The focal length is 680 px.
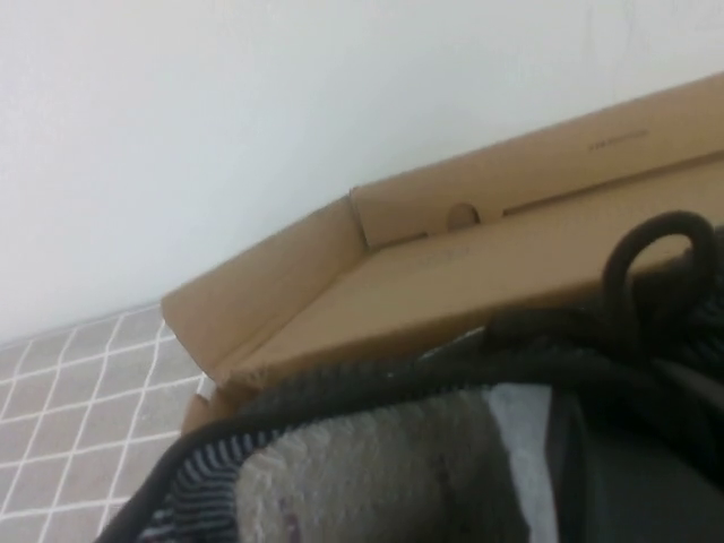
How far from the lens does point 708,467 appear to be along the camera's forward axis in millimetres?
86

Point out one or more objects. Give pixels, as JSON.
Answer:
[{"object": "box wall", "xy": [453, 272]}]

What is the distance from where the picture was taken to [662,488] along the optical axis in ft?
0.250

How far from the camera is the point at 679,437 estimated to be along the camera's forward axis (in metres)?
0.091

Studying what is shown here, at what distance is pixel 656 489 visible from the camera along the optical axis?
3.00 inches

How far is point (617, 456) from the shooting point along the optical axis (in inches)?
3.30
